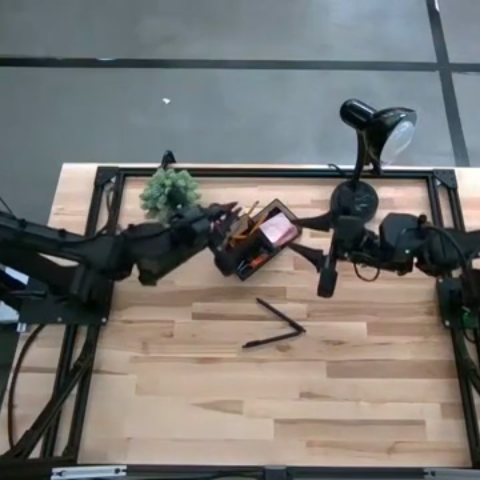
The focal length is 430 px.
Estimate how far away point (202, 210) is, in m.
0.76
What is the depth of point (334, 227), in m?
0.74
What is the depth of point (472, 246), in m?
0.68
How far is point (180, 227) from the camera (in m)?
0.72
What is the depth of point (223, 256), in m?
0.74
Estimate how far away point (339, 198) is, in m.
0.73
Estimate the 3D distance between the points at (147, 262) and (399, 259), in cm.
39.7
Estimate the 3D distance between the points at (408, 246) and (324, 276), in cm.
14.1
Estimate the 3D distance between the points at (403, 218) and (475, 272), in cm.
36.8
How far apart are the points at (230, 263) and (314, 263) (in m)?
0.15
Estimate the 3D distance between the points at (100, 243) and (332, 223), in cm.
39.8
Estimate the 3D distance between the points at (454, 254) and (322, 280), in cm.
21.7
